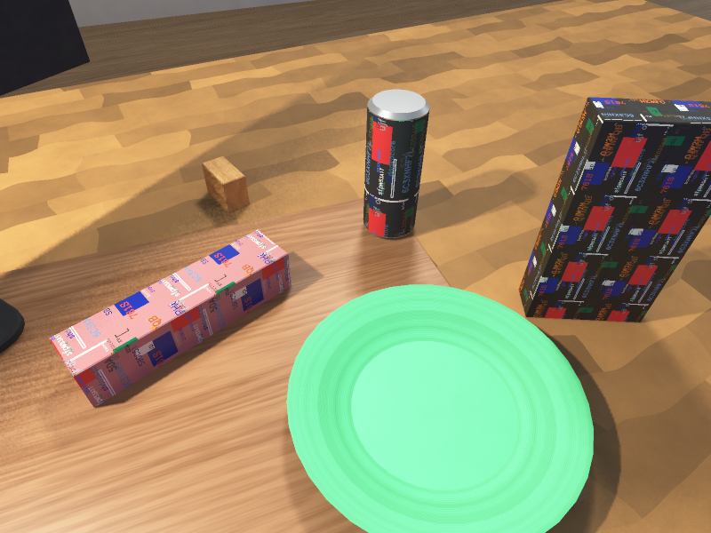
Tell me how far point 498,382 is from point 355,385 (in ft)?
0.349

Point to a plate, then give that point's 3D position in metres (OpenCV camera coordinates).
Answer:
(439,415), at (0.059, 0.105, 0.345)

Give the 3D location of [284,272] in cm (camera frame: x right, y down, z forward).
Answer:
(-6.1, 0.5, 42.1)

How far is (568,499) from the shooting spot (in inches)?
11.24

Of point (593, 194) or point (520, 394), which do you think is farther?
point (520, 394)

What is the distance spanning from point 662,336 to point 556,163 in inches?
10.53

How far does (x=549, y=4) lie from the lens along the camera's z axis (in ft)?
3.539

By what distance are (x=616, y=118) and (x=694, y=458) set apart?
235 millimetres

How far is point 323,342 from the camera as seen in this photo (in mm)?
370

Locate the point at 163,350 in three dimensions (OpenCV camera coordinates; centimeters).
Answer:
(-14.5, 6.3, 36.7)

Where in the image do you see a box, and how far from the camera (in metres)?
(621, 210), 0.339 metres

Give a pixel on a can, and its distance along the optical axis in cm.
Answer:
[394,161], 42.3 cm

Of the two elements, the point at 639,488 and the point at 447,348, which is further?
the point at 447,348

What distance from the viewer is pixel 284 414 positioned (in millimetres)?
348

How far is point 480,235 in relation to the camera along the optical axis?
49.9cm

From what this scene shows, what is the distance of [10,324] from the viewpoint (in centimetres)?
38.9

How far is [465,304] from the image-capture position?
401 millimetres

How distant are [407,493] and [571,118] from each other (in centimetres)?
58.8

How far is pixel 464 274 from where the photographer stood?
458 millimetres

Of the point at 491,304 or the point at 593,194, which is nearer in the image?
the point at 593,194
